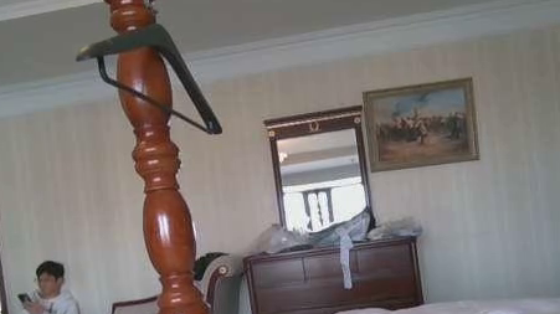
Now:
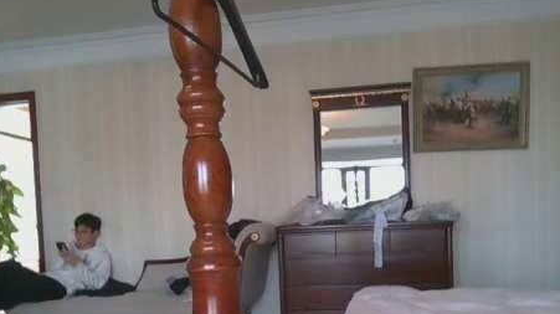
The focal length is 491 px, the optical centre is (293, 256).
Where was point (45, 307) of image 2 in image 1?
out of view
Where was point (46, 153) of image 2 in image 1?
[1, 203]
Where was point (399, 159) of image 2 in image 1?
[358, 178]
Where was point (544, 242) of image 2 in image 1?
[505, 248]
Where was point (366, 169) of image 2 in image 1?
[328, 190]
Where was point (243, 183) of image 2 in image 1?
[206, 218]
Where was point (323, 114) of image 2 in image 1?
[279, 142]
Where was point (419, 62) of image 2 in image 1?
[368, 85]
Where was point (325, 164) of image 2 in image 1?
[287, 189]
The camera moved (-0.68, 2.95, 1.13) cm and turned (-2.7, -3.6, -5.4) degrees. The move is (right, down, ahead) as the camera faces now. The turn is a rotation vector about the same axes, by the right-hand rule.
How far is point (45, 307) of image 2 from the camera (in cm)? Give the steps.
Match in image 1: out of view, so can't triangulate
Estimated depth ≈ 344.3 cm
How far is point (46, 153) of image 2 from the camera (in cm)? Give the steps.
Match in image 1: (1, 203)
Lens distortion: small
With the camera's turn undone = (1, 203) rotated by (2.7, 3.6, 5.4) degrees = (46, 157)
Disparity in y = 157 - 153 = 4 px, too small to triangulate
Estimated depth ≈ 415.4 cm
